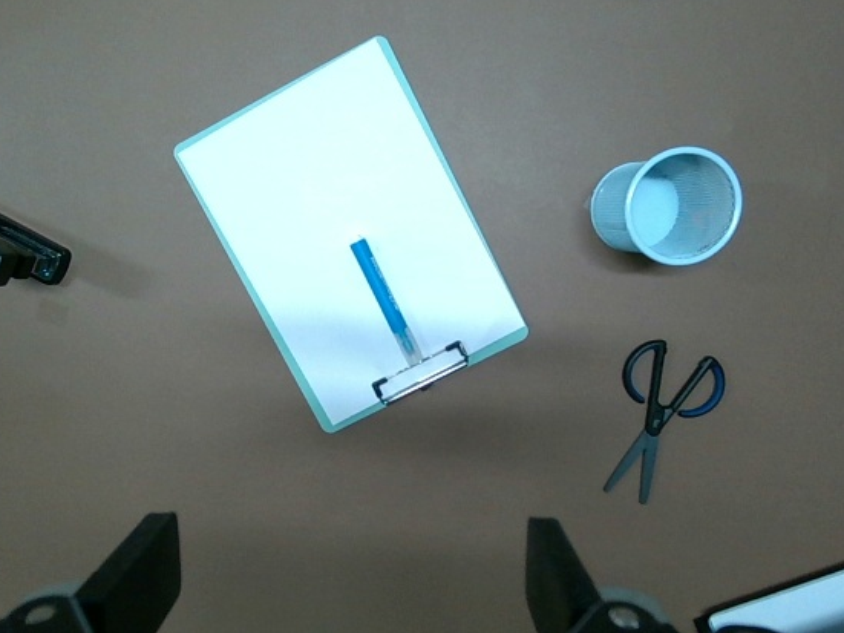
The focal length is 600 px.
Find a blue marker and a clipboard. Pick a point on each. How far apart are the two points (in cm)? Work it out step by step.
Blue marker: at (365, 256), depth ~ 54.6 cm
Clipboard: at (334, 161), depth ~ 54.8 cm
Gap in the image plane ~ 9.3 cm
Depth gap = 54.8 - 54.6 = 0.2 cm
Distance = sqrt(gap in the image plane**2 + depth gap**2) = sqrt(9.3**2 + 0.2**2) = 9.3 cm
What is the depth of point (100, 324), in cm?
57.7
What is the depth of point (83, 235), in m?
0.565
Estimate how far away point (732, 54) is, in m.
0.526
